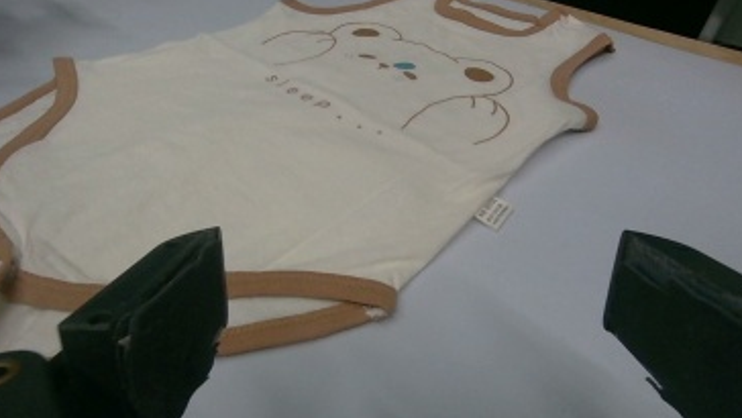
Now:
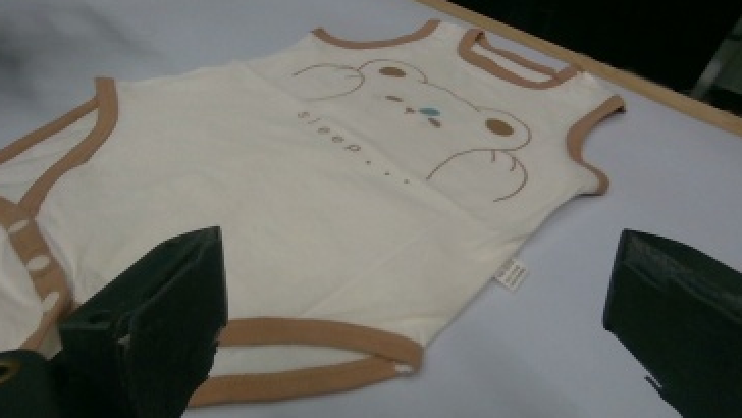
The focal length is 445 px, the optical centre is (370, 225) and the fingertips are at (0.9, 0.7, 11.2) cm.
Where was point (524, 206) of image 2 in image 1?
[506, 146]
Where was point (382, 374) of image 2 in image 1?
[352, 320]
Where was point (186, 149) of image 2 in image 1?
[147, 119]
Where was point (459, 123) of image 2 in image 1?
[436, 74]
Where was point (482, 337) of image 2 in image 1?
[461, 277]
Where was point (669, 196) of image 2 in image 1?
[663, 127]
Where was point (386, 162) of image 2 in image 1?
[358, 115]
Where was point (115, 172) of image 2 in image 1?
[71, 145]
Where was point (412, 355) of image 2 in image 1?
[385, 299]
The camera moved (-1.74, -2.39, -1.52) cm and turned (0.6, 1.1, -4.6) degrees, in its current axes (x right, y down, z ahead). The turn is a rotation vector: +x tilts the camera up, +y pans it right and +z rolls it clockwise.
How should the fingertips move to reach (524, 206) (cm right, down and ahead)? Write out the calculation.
In image 1: (506, 146)
Lens distortion: small
Corrected for the turn = (506, 146) rotated by (-0.6, -1.1, 4.6) degrees = (502, 162)
Parallax in y = 162 - 206 = -44 px
Pixels from centre = 162 - 225 = -63 px
Depth = (focal length · move down - pixels from centre · move ahead) / parallax = (445 · (-2.39) - (-63) · (-1.52)) / (-44) = (-1063.55 - 95.76) / (-44) = -1159.31 / (-44) = 26.3 cm
Right of the camera = (x - centre x) · depth / focal length = (524 - 370) · 26.3 / 445 = 9.1 cm
Down from the camera = (y - centre y) · depth / focal length = (206 - 225) · 26.3 / 445 = -1.1 cm
Offset = (right, down, depth) - fingertips = (9.1, -1.1, 26.3) - (0.9, 0.7, 11.2) = (8.2, -1.8, 15.1) cm
Between the fingers? no
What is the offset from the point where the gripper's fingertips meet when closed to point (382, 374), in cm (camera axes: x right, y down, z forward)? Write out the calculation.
In image 1: (352, 320)
Lens distortion: small
Corrected for the turn = (352, 320) rotated by (-0.6, -1.1, 4.6) degrees = (336, 323)
Parallax in y = 323 - 374 = -51 px
Pixels from centre = 323 - 225 = 98 px
Depth = (focal length · move down - pixels from centre · move ahead) / parallax = (445 · (-2.39) - 98 · (-1.52)) / (-51) = (-1063.55 - (-148.96)) / (-51) = -914.59 / (-51) = 17.9 cm
Right of the camera = (x - centre x) · depth / focal length = (382 - 370) · 17.9 / 445 = 0.5 cm
Down from the camera = (y - centre y) · depth / focal length = (374 - 225) · 17.9 / 445 = 6.0 cm
Offset = (right, down, depth) - fingertips = (0.5, 6.0, 17.9) - (0.9, 0.7, 11.2) = (-0.4, 5.3, 6.7) cm
Between the fingers? no
